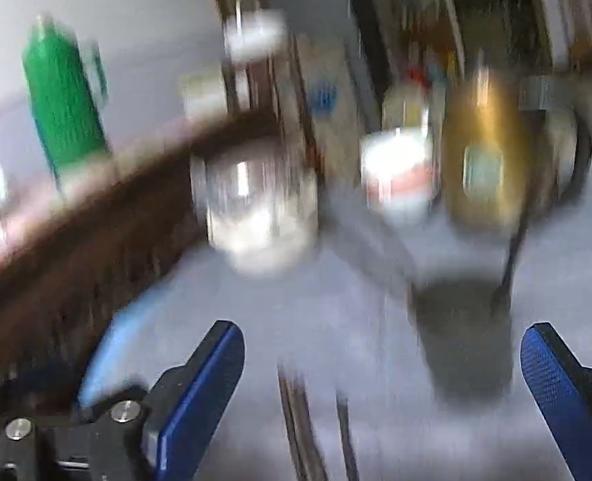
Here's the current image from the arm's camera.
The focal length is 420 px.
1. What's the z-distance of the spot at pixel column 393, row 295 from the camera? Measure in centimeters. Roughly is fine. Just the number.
49
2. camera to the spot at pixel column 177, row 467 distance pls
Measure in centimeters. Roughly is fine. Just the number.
7
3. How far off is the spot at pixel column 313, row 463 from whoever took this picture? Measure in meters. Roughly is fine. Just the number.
0.32
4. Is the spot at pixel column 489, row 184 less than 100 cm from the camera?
Yes
